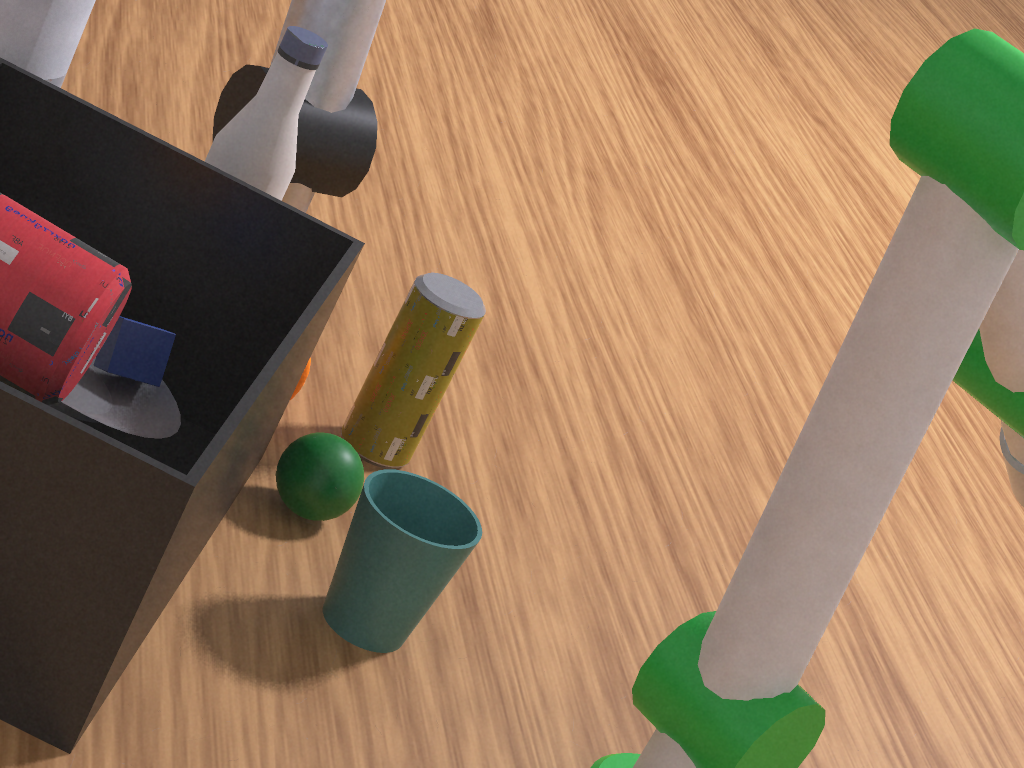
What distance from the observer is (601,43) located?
2748mm

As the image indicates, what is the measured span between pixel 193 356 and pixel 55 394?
297 millimetres

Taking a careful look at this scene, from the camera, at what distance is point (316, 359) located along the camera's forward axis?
1.62 meters

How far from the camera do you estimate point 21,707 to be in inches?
43.24

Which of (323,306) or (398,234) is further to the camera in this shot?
(398,234)

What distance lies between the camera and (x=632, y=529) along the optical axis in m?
1.61

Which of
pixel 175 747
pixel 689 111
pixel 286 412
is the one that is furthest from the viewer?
pixel 689 111

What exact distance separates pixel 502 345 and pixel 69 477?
0.78 m

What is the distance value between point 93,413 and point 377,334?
0.48 meters

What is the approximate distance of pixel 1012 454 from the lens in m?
1.31

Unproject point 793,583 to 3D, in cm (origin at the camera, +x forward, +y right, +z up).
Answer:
(113.4, 14.6, -10.4)

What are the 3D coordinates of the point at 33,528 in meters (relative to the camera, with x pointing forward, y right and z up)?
(1.059, -0.232, -0.070)

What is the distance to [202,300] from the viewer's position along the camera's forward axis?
1411 millimetres

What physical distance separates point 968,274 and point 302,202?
2.289ft

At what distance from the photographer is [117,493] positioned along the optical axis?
3.429 ft

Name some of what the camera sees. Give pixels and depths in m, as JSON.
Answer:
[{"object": "cup", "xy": [397, 561], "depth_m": 1.273}, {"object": "cube", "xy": [136, 351], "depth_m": 1.281}]

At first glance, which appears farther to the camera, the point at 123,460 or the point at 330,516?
the point at 330,516

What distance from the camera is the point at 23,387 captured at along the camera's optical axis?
1.13 m
